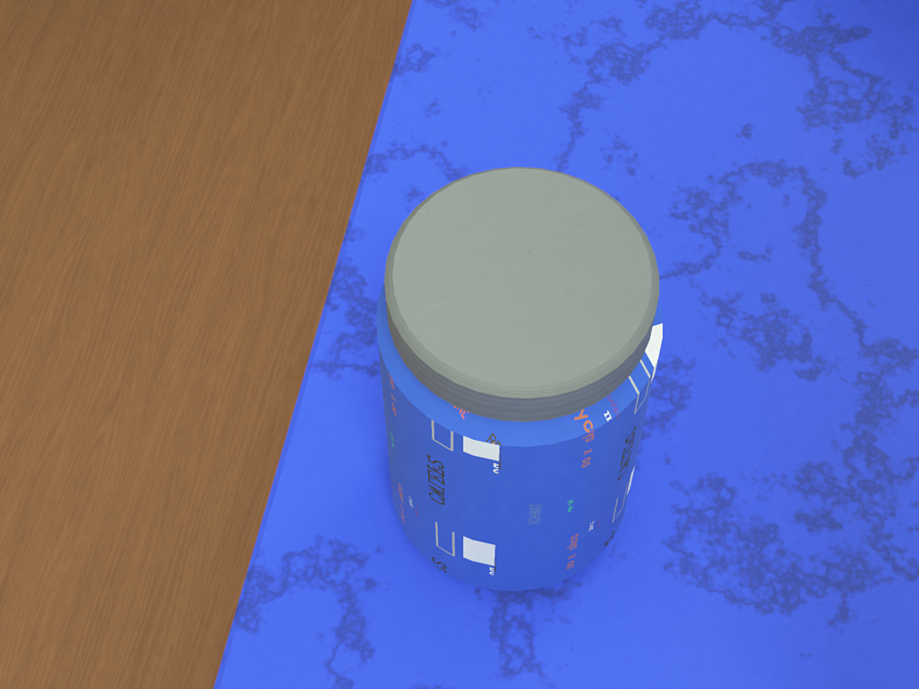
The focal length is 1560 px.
1. How far is the spot at [714, 249] away from the jar located at [516, 373] (centimetres)? No need to be exact. Number only.
17
2. Is the spot at [714, 249] more in the foreground than the spot at [567, 399]? Answer yes or no.
no
3. What's the camera depth reading for the jar located at [516, 373] (centimetres)? No need to be exact. Number only.
34
4. depth of the spot at [230, 38]
Measure in centimetres. No need to be exact. Number only.
178
5. Need depth of the spot at [666, 365] from the camera. Measure in centimetres. No need to be exact. Number only.
47
6. Taking depth into account, what's the distance between the spot at [230, 38] and the spot at [414, 329] (centimetres)? No need to be exact. Number only.
149
7. Compute the depth of the spot at [440, 206] in camera coordinates. Measure in centimetres. No need to be exact. Number only.
36
8. 20cm — is the spot at [414, 329] closer than that to the camera? Answer yes or no.
no
